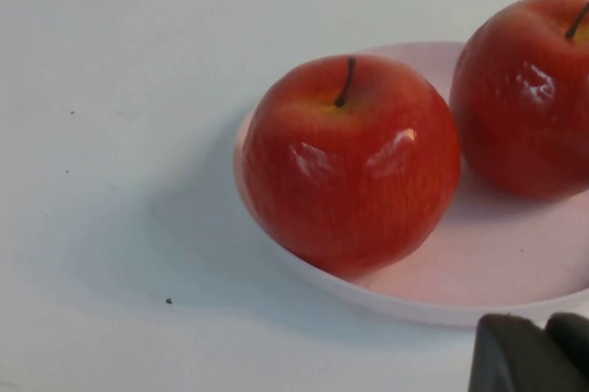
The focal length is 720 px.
Question: Measured side to side, is the apple at (351, 152) larger than 12 cm?
Answer: Nope

Question: How distant is the pink plate at (502, 253) from the apple at (351, 152), in cm?
Answer: It comes to 9.4 cm.

Question: which is nearer, the apple at (351, 152) or the pink plate
Answer: The apple is closer to the camera.

